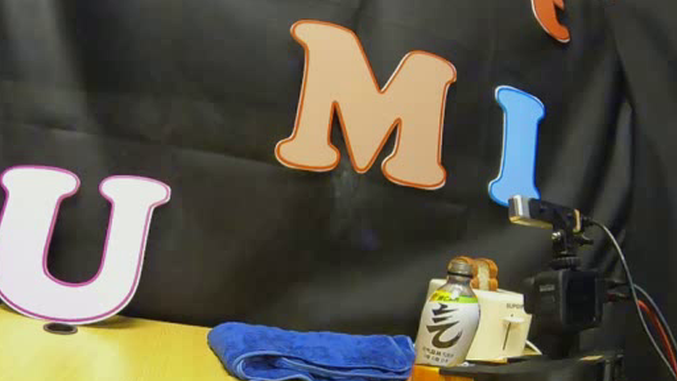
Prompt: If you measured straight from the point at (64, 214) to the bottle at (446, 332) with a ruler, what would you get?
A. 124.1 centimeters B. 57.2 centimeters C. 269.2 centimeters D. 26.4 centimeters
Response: B

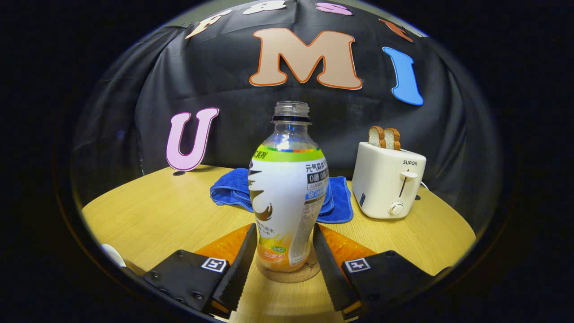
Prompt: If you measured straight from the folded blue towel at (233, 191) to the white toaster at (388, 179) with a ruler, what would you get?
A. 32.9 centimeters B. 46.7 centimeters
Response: A

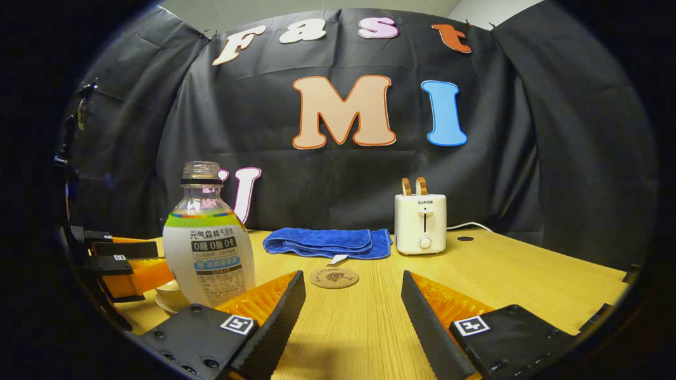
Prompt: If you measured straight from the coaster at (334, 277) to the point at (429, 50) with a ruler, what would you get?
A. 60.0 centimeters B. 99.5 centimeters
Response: B

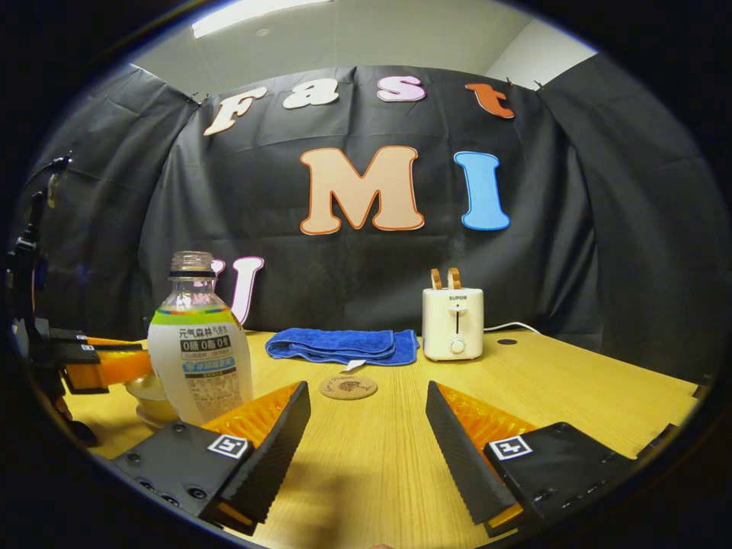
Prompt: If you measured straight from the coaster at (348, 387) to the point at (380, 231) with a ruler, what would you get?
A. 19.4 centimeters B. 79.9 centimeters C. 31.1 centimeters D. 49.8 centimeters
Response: D

